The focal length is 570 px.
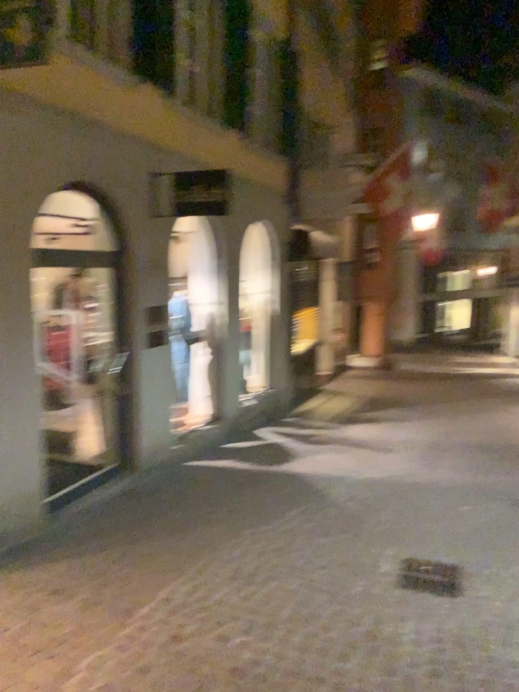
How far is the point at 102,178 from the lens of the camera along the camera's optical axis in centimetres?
484

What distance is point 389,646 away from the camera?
2904 mm

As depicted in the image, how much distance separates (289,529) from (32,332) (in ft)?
7.96

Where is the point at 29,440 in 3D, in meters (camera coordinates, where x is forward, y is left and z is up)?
(4.04, 1.61, -0.72)

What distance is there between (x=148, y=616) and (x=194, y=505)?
5.99 ft

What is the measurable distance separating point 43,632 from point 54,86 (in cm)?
349

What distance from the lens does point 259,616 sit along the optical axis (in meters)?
3.14

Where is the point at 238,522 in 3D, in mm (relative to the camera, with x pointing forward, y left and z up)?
(4594, 164, -1468)

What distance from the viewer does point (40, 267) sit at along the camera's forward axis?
4.28 meters

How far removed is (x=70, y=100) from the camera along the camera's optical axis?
4.18 metres

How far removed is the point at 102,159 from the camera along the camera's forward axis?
4.77 meters

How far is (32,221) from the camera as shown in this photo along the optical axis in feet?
13.1

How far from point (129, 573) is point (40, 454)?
1.20 m

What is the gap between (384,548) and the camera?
4164mm

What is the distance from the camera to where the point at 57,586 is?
11.1 ft

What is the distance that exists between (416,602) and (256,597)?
94 centimetres

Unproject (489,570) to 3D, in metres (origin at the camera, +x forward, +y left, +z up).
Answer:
(3.84, -1.55, -1.55)
